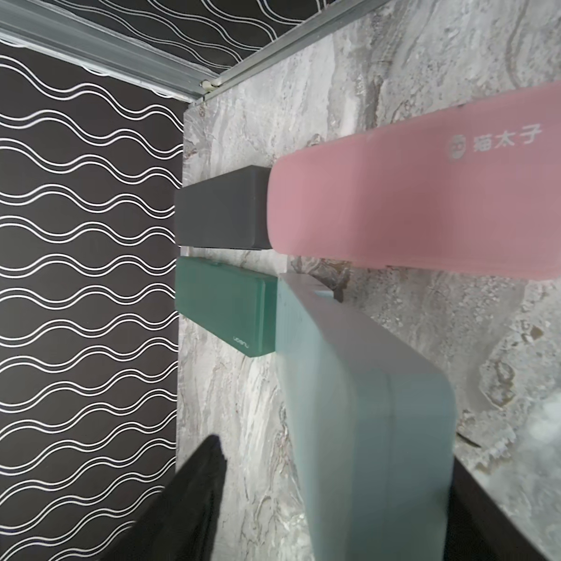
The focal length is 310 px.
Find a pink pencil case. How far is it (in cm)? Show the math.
Location: (447, 193)
Endpoints: (429, 113), (462, 271)
Span in pixels = √((462 − 429)² + (271 − 113)²) = 161 px
Physical span ≈ 7.7 cm
Depth = focal length × physical span / span in pixels = 310 × 7.7 / 161 = 14.8 cm
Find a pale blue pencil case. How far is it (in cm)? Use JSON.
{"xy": [364, 413], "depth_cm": 6.3}
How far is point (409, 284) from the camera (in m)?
0.194
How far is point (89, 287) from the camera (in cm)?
43.5
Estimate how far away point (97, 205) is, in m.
0.426
